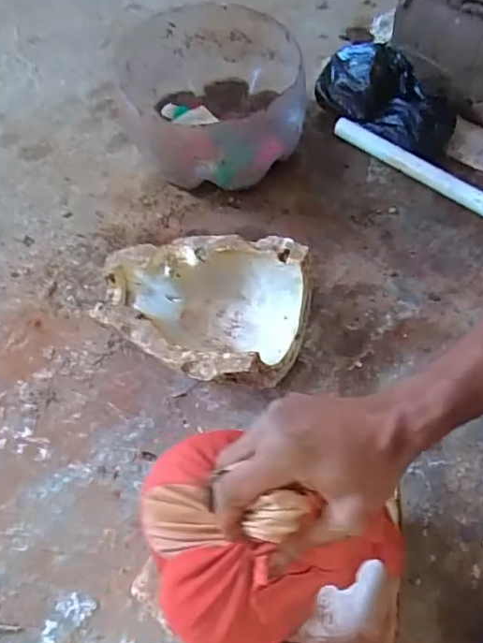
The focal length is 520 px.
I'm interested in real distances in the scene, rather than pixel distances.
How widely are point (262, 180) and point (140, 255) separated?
21.1 centimetres

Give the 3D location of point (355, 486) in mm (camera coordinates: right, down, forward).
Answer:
(71, 103, 310)

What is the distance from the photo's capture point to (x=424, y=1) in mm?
736

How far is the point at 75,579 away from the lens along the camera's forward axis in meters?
0.52

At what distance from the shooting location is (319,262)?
683mm

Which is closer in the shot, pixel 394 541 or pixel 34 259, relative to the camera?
pixel 394 541

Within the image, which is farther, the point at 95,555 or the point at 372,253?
the point at 372,253

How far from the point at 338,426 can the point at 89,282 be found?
1.550ft

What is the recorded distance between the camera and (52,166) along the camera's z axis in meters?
0.83

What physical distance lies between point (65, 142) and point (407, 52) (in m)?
0.52

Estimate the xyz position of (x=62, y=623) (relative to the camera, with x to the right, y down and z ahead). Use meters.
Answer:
(-0.174, 0.297, 0.501)

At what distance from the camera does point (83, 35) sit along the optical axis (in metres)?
1.00

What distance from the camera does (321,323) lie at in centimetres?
64.3

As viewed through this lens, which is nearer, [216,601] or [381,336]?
[216,601]

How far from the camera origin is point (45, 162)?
0.83 metres

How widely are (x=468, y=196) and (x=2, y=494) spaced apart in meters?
0.67

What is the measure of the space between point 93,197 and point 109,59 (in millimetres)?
294

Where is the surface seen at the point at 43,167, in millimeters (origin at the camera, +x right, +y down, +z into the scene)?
(-281, -217, 826)

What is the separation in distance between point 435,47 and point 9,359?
0.70 meters

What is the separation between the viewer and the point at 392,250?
68.9 cm

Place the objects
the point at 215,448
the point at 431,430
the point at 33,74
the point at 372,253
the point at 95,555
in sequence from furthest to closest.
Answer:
the point at 33,74 → the point at 372,253 → the point at 95,555 → the point at 215,448 → the point at 431,430

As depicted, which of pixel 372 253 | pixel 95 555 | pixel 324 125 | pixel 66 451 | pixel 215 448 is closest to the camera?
pixel 215 448

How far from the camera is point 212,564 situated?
1.108ft
